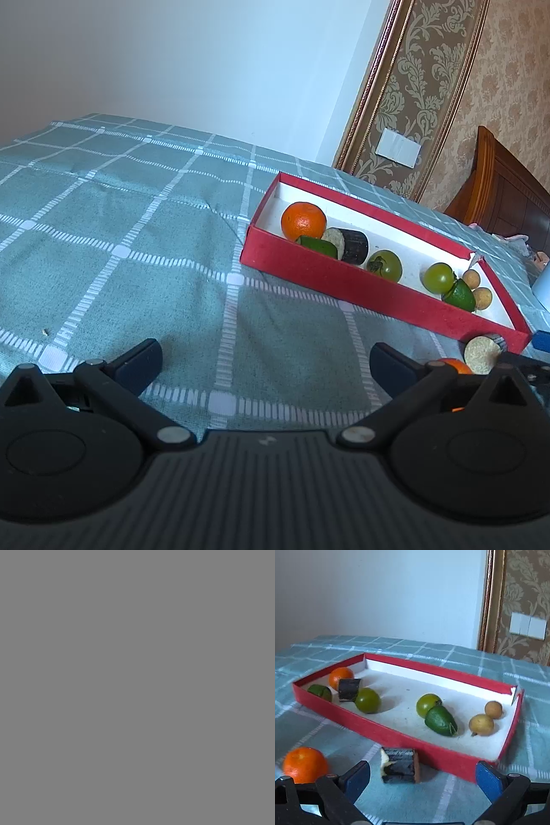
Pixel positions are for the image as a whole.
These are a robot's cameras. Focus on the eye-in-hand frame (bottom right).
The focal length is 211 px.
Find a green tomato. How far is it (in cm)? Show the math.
Location: (427, 704)
Edge pixels: (416, 712), (437, 695)
Apparent span = √((437 - 416)² + (712 - 695)²) = 27 px
Actual span ≈ 3.3 cm
Distance = focal length · actual span / apparent span = 211 · 3.3 / 27 = 25.8 cm
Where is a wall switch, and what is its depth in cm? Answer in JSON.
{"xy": [526, 623], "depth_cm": 73.9}
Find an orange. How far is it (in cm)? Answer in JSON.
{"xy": [305, 763], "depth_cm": 15.7}
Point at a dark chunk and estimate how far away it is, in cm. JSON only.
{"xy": [400, 765], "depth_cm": 16.4}
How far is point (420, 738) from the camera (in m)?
0.247
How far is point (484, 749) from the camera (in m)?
0.233
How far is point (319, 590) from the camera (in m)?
0.773
